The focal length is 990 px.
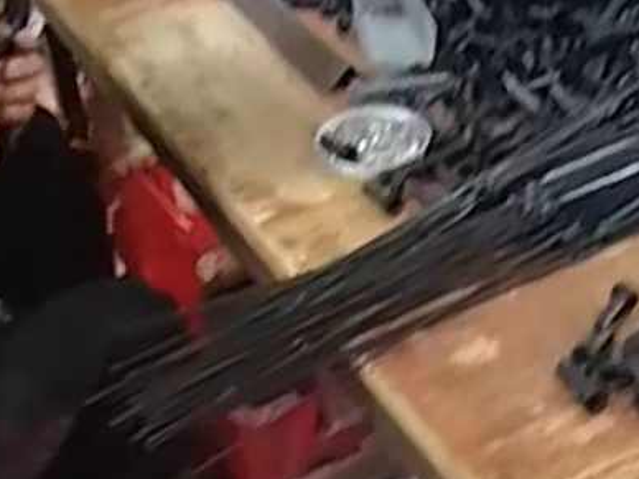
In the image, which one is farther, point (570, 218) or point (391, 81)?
point (391, 81)

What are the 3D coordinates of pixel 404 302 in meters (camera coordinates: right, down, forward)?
(0.055, 0.040, 0.635)

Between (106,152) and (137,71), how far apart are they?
343 mm

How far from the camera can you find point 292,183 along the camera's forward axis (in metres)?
0.75

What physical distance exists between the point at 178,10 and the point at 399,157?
1.175ft

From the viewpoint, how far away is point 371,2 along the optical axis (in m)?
0.96

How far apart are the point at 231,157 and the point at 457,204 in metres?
0.19

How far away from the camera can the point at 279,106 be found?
837 millimetres

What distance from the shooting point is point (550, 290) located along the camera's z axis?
642mm

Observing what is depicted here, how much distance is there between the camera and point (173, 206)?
113.2 cm

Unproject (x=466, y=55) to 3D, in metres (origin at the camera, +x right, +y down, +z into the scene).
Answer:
(0.131, -0.164, 0.870)

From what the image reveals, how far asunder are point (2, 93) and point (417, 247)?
1.375 feet

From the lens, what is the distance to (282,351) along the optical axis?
2.011 ft

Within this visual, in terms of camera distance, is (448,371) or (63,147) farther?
(63,147)

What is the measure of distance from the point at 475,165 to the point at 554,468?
269mm

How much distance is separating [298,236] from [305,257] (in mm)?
21

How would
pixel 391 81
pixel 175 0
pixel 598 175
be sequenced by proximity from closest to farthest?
1. pixel 598 175
2. pixel 391 81
3. pixel 175 0

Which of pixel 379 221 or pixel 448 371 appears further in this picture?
pixel 379 221

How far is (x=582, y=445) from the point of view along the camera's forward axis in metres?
0.55

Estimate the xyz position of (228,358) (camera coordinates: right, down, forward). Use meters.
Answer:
(-0.057, 0.074, 0.616)

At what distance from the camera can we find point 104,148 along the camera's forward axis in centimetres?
120.6

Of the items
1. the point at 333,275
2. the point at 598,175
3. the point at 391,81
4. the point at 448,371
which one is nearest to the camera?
the point at 448,371

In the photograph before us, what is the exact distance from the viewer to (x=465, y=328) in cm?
62.2
